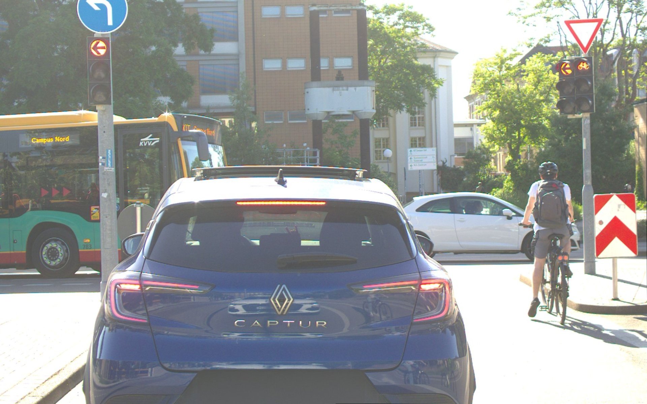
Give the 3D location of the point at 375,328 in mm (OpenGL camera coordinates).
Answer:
(228, -546, -4864)

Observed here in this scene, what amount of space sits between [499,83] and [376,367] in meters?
75.4

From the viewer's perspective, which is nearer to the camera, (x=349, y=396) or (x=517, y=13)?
(x=349, y=396)

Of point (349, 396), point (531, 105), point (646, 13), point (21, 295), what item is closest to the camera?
point (349, 396)

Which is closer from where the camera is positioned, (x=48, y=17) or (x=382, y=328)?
(x=382, y=328)

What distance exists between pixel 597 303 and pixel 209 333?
9682 mm

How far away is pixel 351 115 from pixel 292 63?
1349cm

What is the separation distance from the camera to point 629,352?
10426mm

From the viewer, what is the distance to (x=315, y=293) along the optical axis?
490cm

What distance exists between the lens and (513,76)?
77941mm

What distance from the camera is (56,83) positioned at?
50.9 meters

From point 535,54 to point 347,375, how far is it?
67693 mm

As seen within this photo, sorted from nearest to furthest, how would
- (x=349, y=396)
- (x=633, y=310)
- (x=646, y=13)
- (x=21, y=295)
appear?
(x=349, y=396) < (x=633, y=310) < (x=21, y=295) < (x=646, y=13)

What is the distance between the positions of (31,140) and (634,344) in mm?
13503

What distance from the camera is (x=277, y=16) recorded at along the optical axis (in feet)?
261

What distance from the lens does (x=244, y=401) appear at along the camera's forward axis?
15.6 ft

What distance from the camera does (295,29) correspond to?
79.5 m

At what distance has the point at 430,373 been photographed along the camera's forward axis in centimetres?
489

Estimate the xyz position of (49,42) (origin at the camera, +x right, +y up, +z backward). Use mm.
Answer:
(-11808, 6674, -50049)

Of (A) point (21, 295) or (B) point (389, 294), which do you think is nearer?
(B) point (389, 294)

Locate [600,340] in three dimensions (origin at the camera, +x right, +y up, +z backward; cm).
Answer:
(273, -138, -1129)

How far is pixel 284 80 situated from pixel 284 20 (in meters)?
4.15

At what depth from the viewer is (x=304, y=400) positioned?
4.90 m
